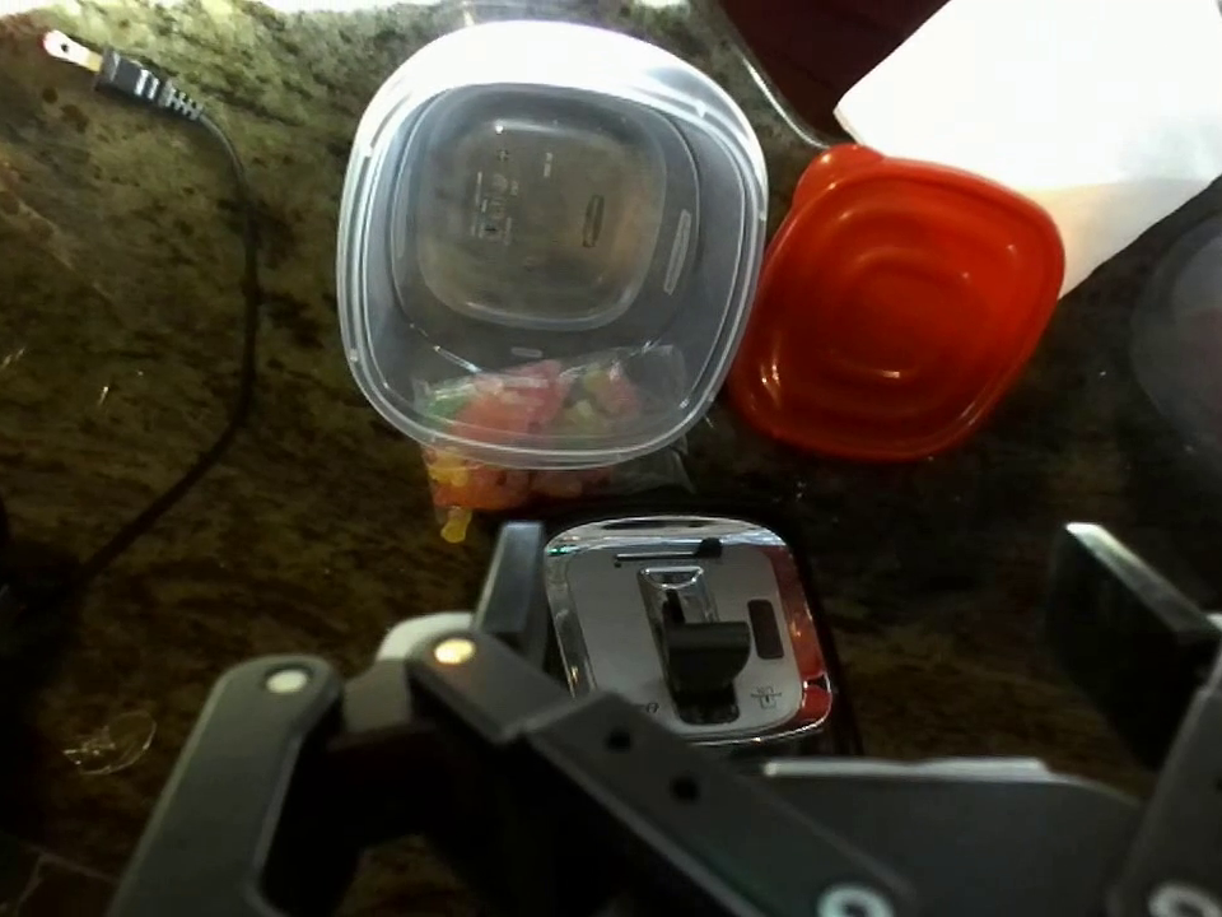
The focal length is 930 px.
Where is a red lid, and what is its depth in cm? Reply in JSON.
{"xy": [900, 305], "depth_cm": 47.3}
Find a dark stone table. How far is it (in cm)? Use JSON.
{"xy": [111, 320], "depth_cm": 42.4}
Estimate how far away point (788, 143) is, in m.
0.428
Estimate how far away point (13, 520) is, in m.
0.475
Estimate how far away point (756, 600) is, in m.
0.455
